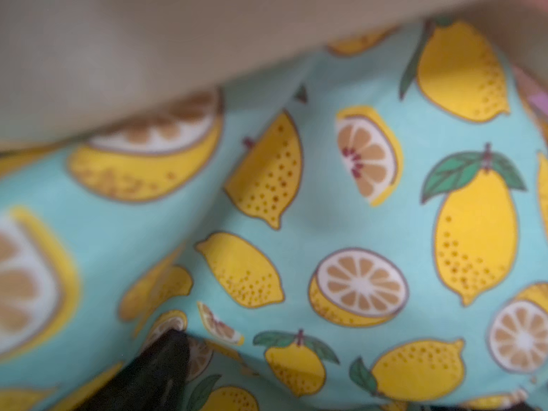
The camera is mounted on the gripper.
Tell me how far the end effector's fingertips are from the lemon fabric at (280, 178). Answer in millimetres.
67
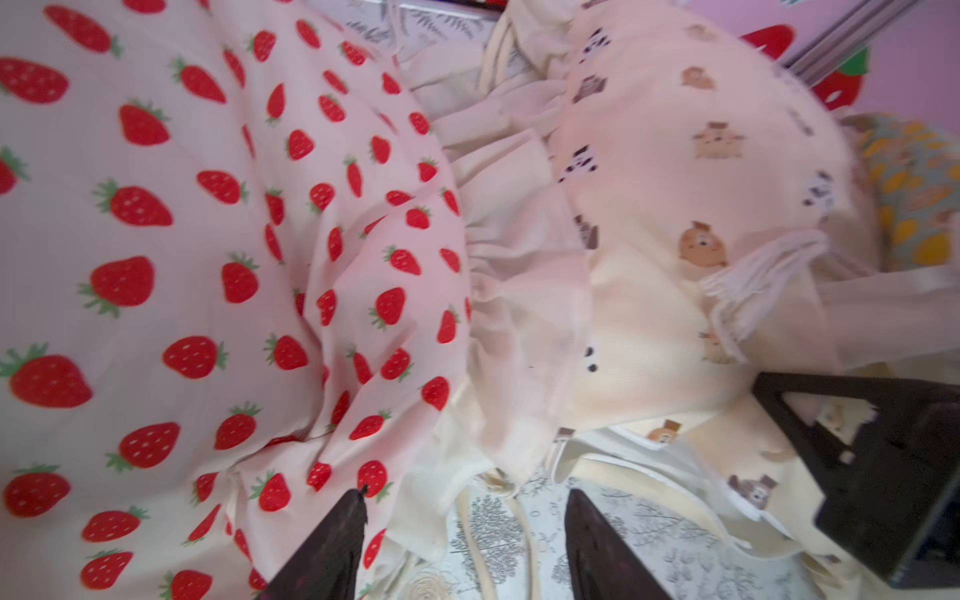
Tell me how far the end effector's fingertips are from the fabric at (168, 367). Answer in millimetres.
123
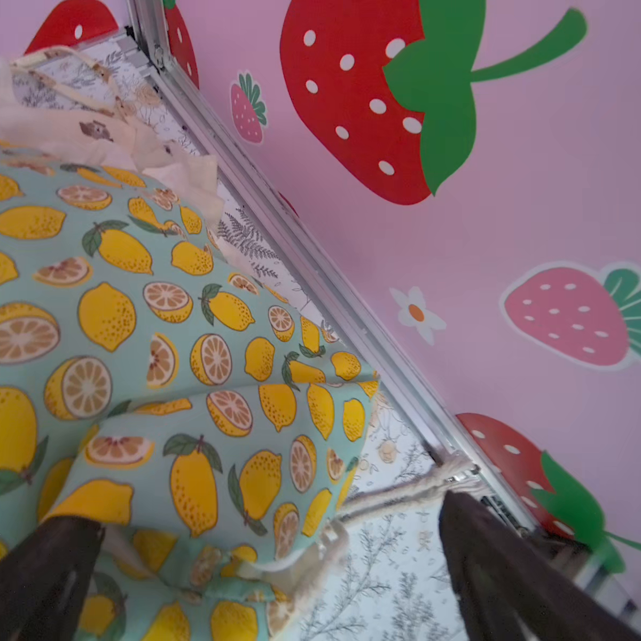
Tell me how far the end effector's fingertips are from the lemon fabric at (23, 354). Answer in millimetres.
92
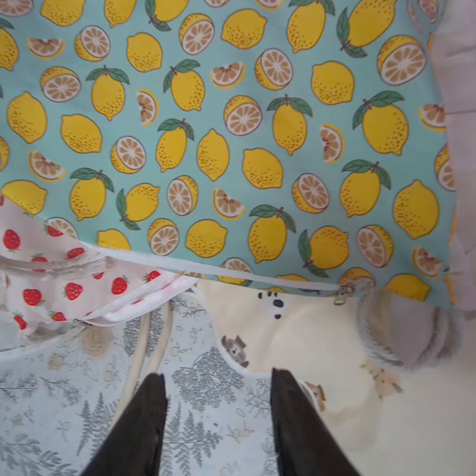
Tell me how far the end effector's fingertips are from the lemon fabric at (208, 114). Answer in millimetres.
132
